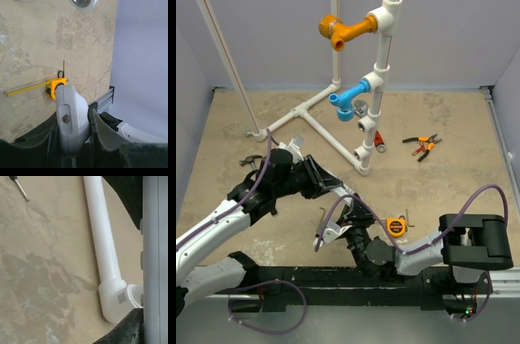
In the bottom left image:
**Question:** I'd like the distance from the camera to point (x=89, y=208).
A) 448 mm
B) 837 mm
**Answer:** A)

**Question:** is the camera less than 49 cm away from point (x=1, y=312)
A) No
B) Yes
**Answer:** B)

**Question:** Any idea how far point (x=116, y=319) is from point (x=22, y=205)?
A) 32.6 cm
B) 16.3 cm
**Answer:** B)

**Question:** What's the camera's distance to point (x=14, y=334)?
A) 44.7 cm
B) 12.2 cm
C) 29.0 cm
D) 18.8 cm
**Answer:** C)

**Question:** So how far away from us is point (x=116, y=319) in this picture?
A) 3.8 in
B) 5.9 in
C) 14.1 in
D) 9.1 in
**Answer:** C)

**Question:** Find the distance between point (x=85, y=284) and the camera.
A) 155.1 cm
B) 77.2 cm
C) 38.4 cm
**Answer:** C)

